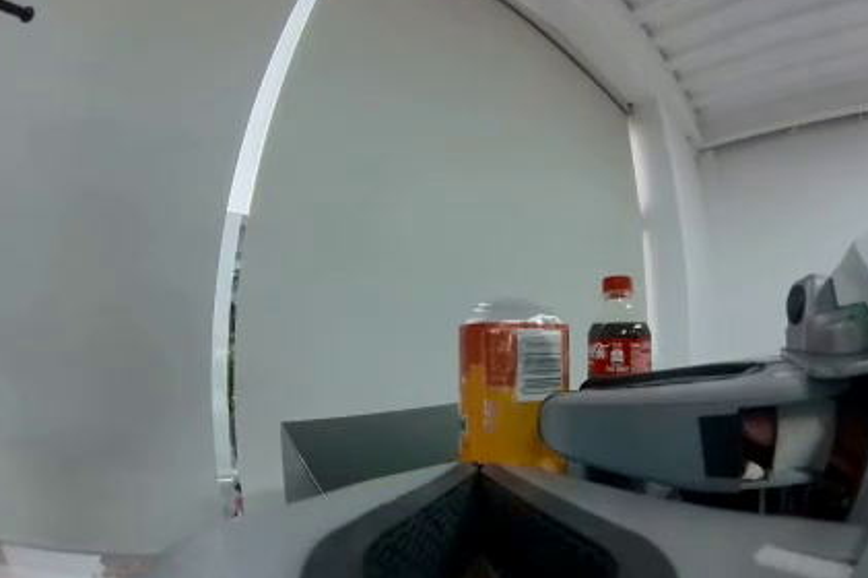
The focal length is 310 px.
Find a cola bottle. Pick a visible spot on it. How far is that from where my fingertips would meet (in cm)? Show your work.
Where the fingertips would meet: pixel (498, 459), depth ≈ 11.0 cm
Cola bottle: pixel (619, 343), depth ≈ 26.3 cm
Ahead = object depth − fingertip depth = 26.3 − 11.0 = 15.3 cm
Right of the fingertips ≈ 11.9 cm
Down from the fingertips ≈ -2.9 cm
Total distance = √(ahead² + right² + down²) = √(15.3² + 11.9² + (-2.9)²) = 19.6 cm
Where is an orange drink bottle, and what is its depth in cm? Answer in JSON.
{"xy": [514, 389], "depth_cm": 15.5}
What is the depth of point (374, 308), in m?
0.63
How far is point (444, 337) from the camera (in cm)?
73.8
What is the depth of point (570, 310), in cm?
107.9
